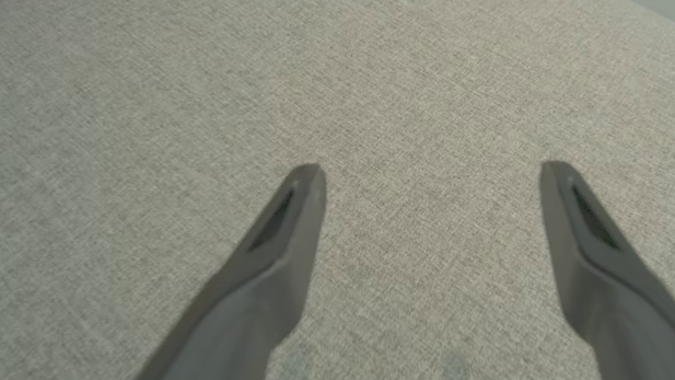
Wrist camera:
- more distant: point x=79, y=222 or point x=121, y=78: point x=121, y=78
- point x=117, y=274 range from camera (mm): 187
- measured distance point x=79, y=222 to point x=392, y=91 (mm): 130
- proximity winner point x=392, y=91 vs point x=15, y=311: point x=15, y=311
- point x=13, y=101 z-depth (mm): 231
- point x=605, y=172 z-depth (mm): 211
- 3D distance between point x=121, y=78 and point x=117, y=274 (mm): 93
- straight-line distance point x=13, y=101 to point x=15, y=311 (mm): 94
